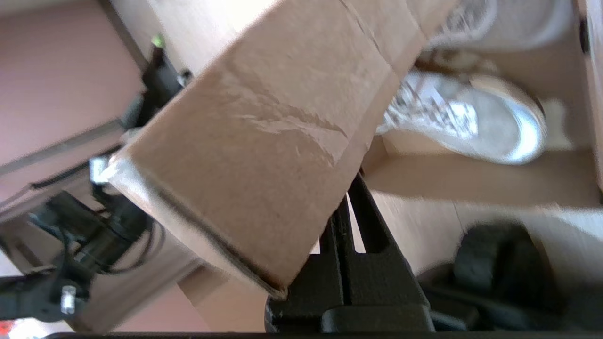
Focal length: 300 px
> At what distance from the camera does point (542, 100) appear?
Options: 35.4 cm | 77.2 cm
35.4 cm
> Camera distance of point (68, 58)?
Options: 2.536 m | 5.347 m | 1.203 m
1.203 m
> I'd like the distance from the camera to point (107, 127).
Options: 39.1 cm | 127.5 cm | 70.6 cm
127.5 cm
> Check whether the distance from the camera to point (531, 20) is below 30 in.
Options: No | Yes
Yes
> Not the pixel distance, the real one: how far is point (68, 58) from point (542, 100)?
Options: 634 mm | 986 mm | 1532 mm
1532 mm
